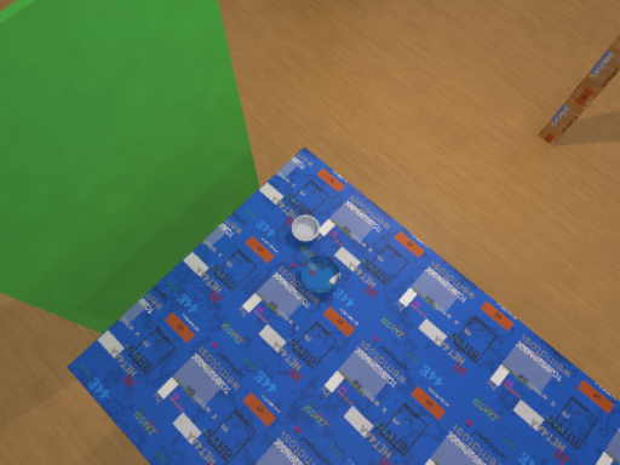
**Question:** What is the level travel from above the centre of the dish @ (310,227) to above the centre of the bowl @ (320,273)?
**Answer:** 4in

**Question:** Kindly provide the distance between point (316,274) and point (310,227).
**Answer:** 5in

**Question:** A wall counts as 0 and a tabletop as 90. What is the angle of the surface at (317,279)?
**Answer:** 90 degrees

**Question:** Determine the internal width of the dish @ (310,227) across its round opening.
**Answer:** 2in

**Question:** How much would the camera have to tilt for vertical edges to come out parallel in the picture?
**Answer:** 69 degrees

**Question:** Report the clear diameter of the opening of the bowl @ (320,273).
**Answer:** 3in

